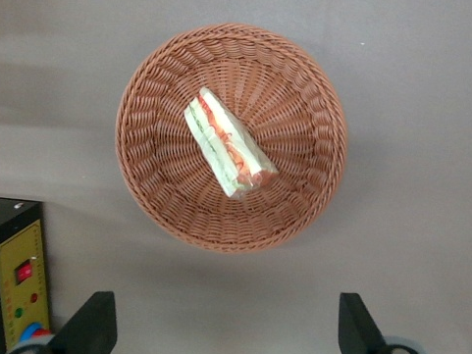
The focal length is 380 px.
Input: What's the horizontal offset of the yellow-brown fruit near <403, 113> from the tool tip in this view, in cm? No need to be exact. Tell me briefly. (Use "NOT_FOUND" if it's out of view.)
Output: NOT_FOUND
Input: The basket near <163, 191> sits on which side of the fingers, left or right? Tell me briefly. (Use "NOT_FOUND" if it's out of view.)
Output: Left, as far as I can tell.
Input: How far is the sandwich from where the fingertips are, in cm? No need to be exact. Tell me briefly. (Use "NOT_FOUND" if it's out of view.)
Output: Something like 29 cm.
